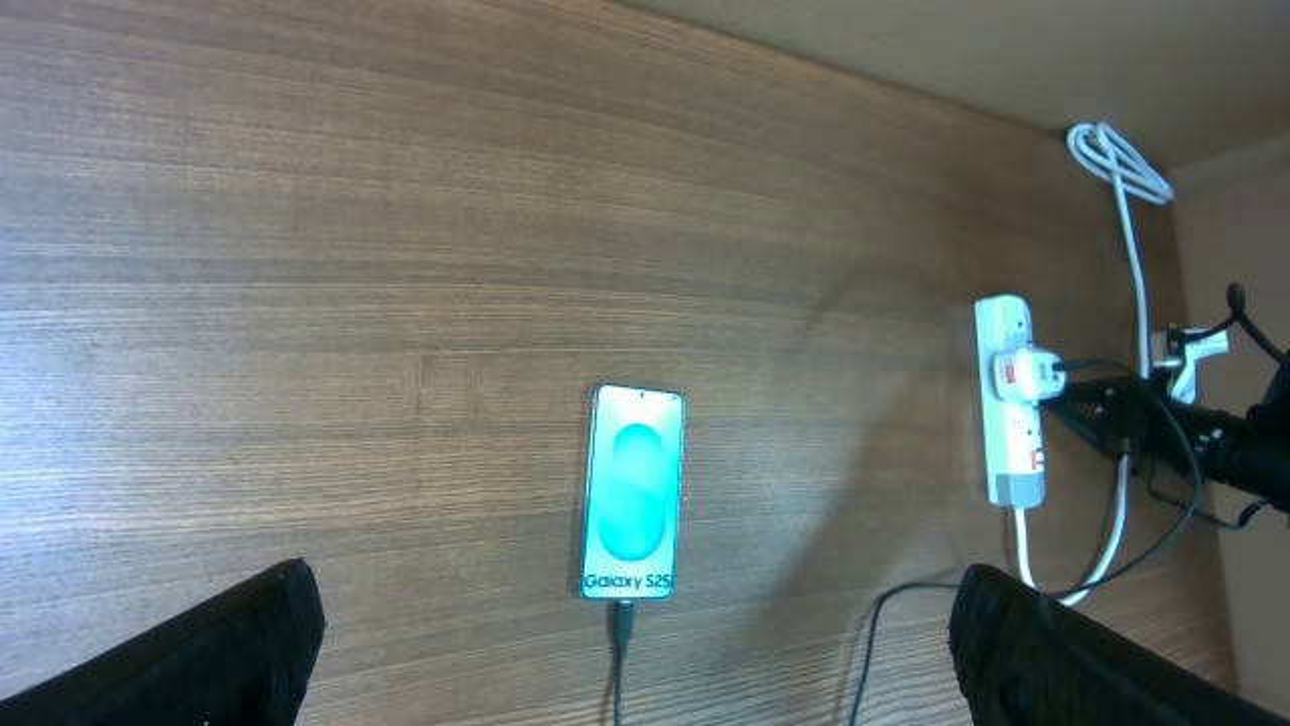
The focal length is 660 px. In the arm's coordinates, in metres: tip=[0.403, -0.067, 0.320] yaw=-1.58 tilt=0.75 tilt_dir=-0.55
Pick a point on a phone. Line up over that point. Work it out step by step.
Phone: pixel (637, 416)
Going straight down, the gripper lands at: (403, 501)
Gap right in the picture ≈ 0.152 m
Gap up in the picture ≈ 0.057 m
Picture right, in the arm's axes = (cos(yaw), sin(yaw)) = (cos(-1.58), sin(-1.58)) = (-0.009, -1.000)
Picture up, in the arm's axes = (-sin(yaw), cos(yaw)) = (1.000, -0.009)
Move = gap right × picture right + gap up × picture up = 0.152 × (-0.009, -1.000) + 0.057 × (1.000, -0.009) = (0.056, -0.153) m
Target = tip + move = (0.403, -0.067) + (0.056, -0.153) = (0.459, -0.220) m
Distance to move = √(0.056² + (-0.153)²) = 0.163 m
Lined up before the move (within 0.02 m)? 0.163 ≥ 0.02, so no
